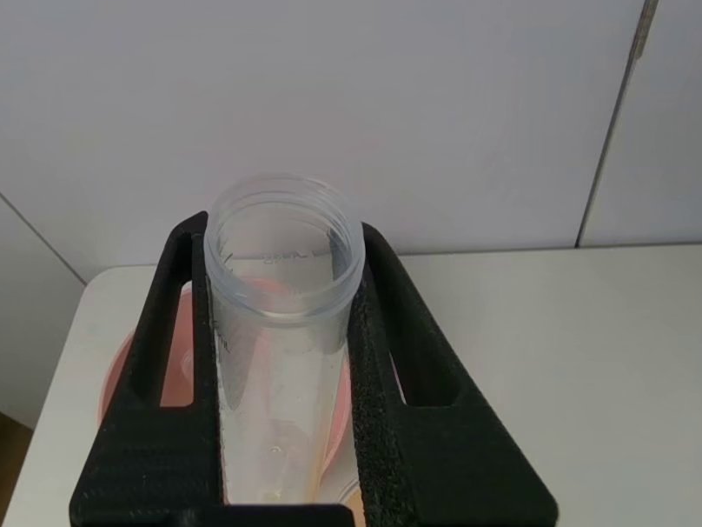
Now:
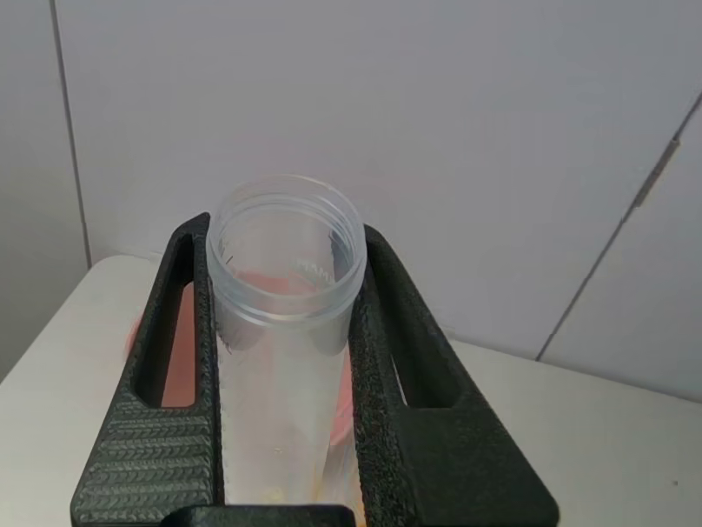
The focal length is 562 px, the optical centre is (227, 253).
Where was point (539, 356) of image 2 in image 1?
[577, 242]
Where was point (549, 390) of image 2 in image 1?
[593, 283]
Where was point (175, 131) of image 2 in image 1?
[86, 152]
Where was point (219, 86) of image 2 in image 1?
[99, 97]
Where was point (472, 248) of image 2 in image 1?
[450, 162]
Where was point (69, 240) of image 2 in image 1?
[58, 270]
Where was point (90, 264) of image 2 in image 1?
[84, 282]
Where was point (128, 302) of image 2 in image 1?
[127, 318]
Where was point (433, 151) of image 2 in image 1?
[357, 82]
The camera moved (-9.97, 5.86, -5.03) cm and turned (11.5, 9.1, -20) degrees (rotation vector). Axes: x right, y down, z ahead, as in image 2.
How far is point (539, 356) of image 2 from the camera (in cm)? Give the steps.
Same point in image 1: (577, 242)
Lens distortion: small
With the camera's turn undone = (577, 242) rotated by (-11.5, -9.1, 20) degrees = (439, 452)
Shift in x = 439 - 539 = -100 px
Pixels from centre = 439 - 227 = 212 px
Depth = (focal length * move right - pixels from centre * move ahead) / shift = (562 * (-9.97) - 212 * (-5.03)) / (-100) = (-5603.14 - (-1066.36)) / (-100) = -4536.78 / (-100) = 45.4 cm
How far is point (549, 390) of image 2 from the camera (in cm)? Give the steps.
Same point in image 1: (593, 283)
Lens distortion: small
With the camera's turn undone = (593, 283) rotated by (-11.5, -9.1, 20) degrees = (444, 496)
Shift in y = 496 - 390 = 106 px
Pixels from centre = 496 - 253 = 243 px
Depth = (focal length * move down - pixels from centre * move ahead) / shift = (562 * 5.86 - 243 * (-5.03)) / 106 = (3293.32 - (-1222.29)) / 106 = 4515.61 / 106 = 42.6 cm
